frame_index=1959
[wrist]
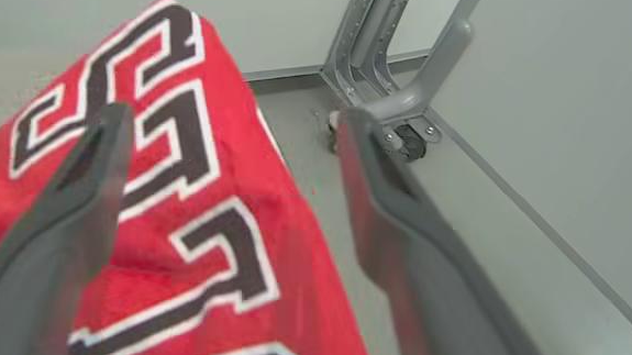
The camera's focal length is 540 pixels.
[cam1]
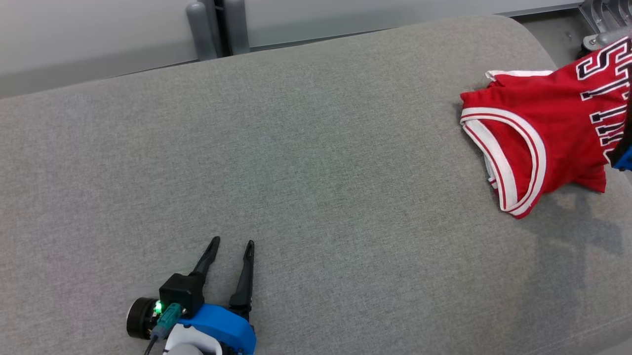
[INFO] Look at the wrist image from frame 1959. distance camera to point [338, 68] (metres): 1.00
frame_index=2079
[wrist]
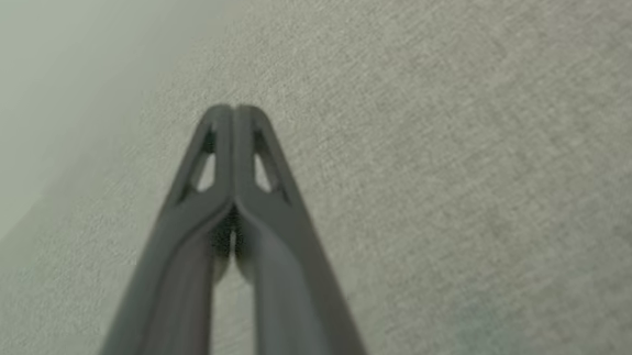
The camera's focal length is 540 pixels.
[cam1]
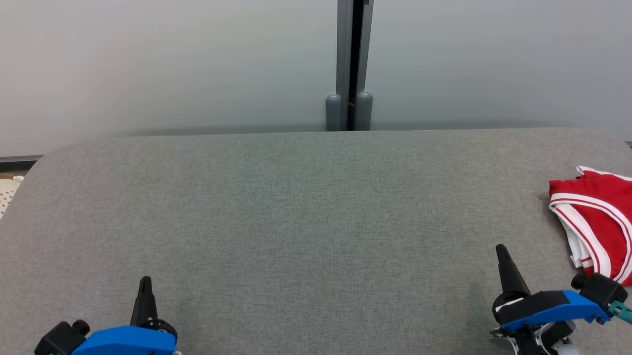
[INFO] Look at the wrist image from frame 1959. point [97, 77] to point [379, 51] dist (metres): 0.89
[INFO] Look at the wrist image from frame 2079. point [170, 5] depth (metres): 0.68
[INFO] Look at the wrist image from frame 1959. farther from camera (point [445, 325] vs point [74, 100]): point [74, 100]
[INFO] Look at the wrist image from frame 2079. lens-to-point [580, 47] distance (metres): 0.16
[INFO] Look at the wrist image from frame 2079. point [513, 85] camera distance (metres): 0.17
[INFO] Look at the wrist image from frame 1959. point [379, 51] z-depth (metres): 1.01
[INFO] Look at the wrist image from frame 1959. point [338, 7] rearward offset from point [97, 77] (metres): 0.76
